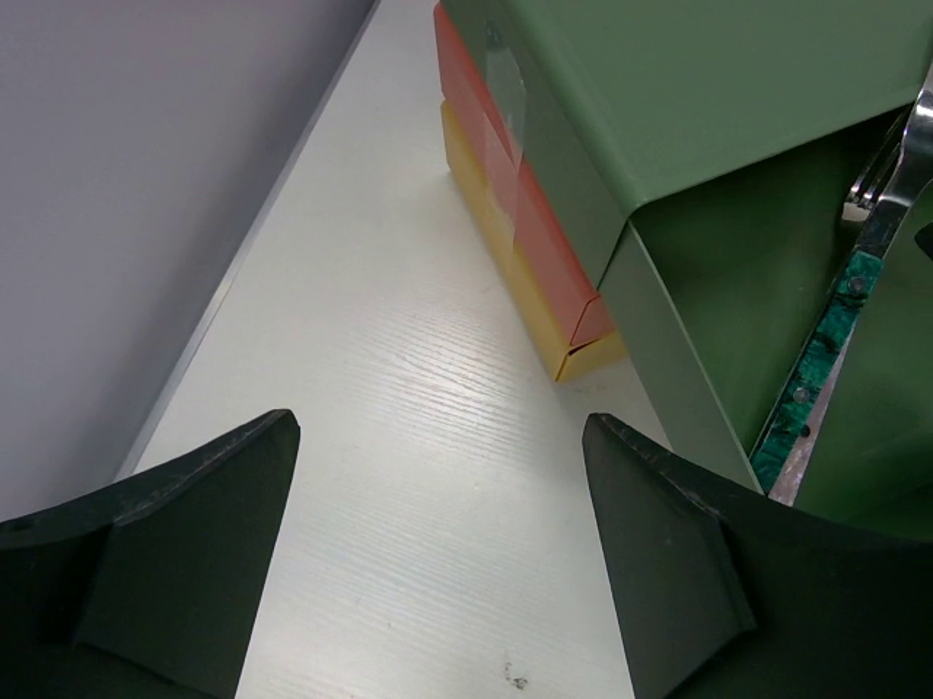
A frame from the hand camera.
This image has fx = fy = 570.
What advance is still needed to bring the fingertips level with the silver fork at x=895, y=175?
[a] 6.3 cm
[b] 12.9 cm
b
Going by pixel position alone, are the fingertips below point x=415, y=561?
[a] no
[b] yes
a
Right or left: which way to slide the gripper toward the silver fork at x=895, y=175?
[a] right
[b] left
a
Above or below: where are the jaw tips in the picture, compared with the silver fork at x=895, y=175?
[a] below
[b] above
a
